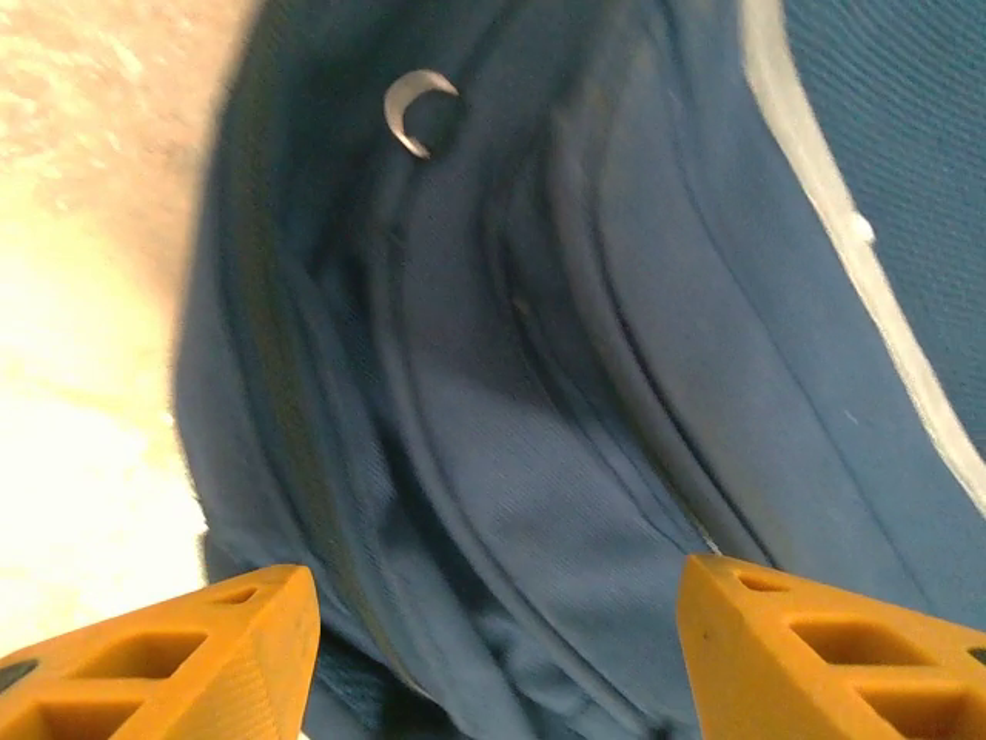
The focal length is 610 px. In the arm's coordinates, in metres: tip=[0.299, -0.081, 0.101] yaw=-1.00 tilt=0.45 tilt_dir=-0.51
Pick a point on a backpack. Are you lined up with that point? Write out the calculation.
Backpack: pixel (586, 386)
Where the gripper would land: (417, 476)
Offset right in the image ≈ 0.039 m
Offset up in the image ≈ 0.019 m
Image right, in the arm's axes = (cos(yaw), sin(yaw)) = (cos(-1.00), sin(-1.00)) = (0.540, -0.841)
Image up, in the arm's axes = (-sin(yaw), cos(yaw)) = (0.841, 0.540)
Move = offset right · image right + offset up · image up = 0.039 · (0.540, -0.841) + 0.019 · (0.841, 0.540) = (0.037, -0.023) m
Goal = tip + move = (0.299, -0.081) + (0.037, -0.023) = (0.336, -0.104) m
Length of the move = √(0.037² + (-0.023)²) = 0.044 m
Lined up (within 0.02 m)? 0.044 ≥ 0.02, so no
